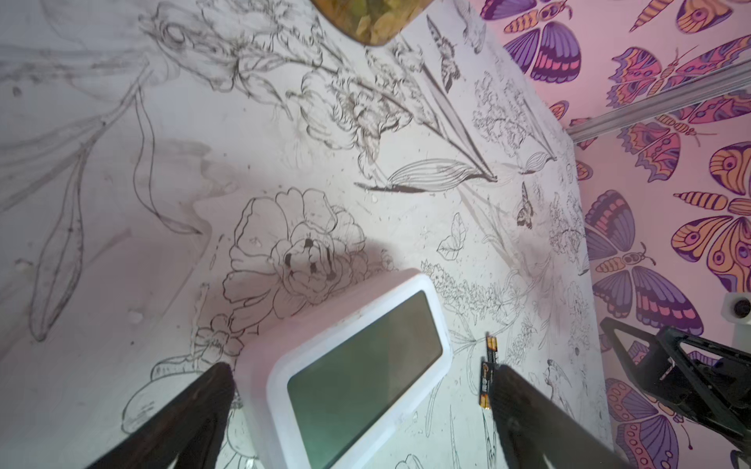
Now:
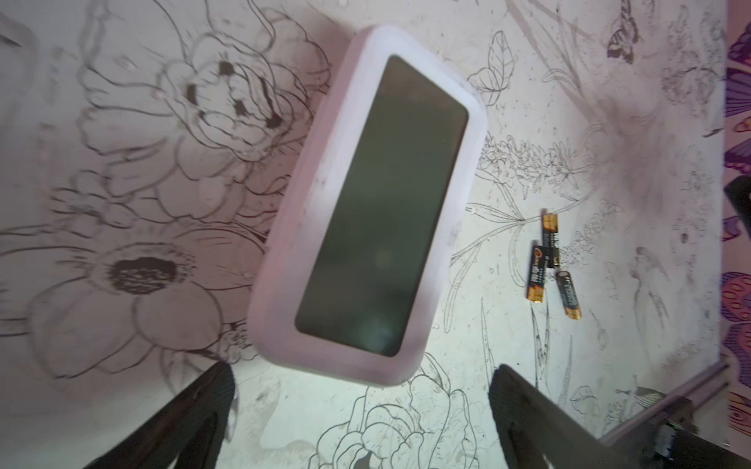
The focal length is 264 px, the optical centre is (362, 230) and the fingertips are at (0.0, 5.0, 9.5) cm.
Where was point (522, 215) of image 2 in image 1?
[474, 337]
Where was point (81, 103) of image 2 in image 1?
[227, 269]
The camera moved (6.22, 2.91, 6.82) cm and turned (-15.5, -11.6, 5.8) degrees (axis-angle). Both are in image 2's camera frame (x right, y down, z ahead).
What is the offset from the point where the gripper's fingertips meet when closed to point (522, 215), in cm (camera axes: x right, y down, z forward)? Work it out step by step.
Same point in image 1: (474, 337)
Lens distortion: small, but non-square pixels can throw off triangulation
Depth by eye ~ 21.8 cm
Right of the camera = (x - centre x) * depth / focal length = (522 - 362) * 21.8 / 264 = 13.2 cm
Down from the camera = (y - centre y) * depth / focal length = (215 - 230) * 21.8 / 264 = -1.2 cm
From the fingertips = (right, down, depth) - fingertips = (13.2, -1.2, 21.8) - (0.0, 5.0, 9.5) = (13.2, -6.2, 12.3) cm
Would the fingertips close on that exact spot? no
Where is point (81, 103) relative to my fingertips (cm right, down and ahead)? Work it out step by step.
Same point in image 1: (227, 269)
Lens distortion: small
With the camera's turn undone = (227, 269) rotated by (15.5, 11.6, -5.8) degrees = (291, 207)
Disparity in x = 291 - 81 = 210 px
Pixels from centre = 291 - 362 = -71 px
Depth = (focal length * move right - pixels from centre * move ahead) / disparity = (264 * 6.22 - (-71) * 6.82) / 210 = (1642.08 - (-484.22)) / 210 = 2126.3 / 210 = 10.1 cm
Right of the camera ~ -10.8 cm
Down from the camera ~ -4.6 cm
From the fingertips = (right, down, depth) - fingertips = (-10.8, -4.6, 10.1) - (0.0, 5.0, 9.5) = (-10.8, -9.6, 0.6) cm
Would the fingertips close on that exact spot? no
